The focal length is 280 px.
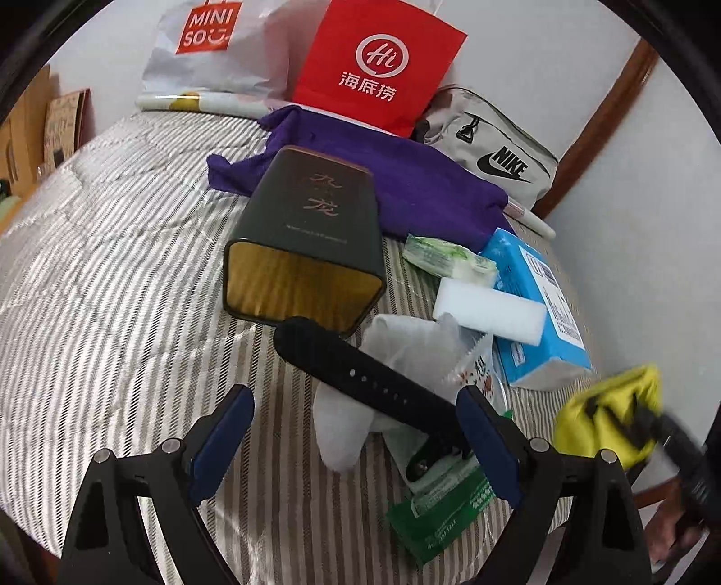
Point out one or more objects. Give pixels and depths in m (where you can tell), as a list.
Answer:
- striped bed [113, 270]
- green packet [446, 509]: 0.120 m
- blue box [531, 281]: 0.216 m
- red bag [381, 63]
- dark tin [311, 239]: 0.123 m
- white Miniso bag [212, 45]

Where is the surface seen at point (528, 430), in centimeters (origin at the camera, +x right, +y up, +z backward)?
(15.4, -10.6, -19.6)

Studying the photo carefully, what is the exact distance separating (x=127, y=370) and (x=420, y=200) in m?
0.352

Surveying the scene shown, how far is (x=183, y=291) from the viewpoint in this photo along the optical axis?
5.86 inches

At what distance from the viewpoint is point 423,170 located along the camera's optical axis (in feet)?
1.246

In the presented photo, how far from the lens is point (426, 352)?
133mm

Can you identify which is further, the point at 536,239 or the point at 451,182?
the point at 536,239

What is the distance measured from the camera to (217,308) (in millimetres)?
153

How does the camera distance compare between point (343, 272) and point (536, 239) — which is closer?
point (343, 272)

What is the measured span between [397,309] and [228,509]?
0.176 metres

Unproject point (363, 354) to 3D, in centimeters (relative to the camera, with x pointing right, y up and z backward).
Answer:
(0.3, -1.8, -11.7)

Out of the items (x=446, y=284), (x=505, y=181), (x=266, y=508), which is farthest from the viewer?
(x=505, y=181)

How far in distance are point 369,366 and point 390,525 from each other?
0.096 m

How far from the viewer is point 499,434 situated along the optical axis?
0.074m

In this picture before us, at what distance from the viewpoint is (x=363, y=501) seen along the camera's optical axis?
124 mm

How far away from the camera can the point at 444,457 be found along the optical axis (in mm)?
139

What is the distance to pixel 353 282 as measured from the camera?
132mm

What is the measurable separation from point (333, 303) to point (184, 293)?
95 mm
